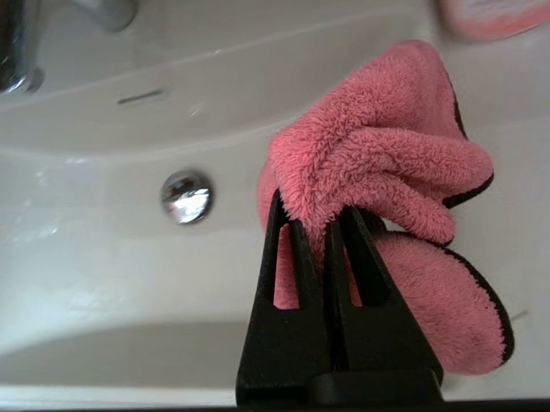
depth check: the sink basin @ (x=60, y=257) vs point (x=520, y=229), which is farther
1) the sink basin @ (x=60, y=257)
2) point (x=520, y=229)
1)
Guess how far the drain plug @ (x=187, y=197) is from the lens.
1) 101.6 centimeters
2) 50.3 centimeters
2)
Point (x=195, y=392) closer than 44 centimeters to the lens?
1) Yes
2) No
1)
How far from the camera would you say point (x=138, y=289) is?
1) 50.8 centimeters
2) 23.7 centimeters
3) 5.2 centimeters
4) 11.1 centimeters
1)
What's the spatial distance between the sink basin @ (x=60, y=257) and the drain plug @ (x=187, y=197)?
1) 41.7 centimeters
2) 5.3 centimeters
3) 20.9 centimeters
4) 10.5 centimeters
3)
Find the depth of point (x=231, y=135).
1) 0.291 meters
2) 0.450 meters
2)
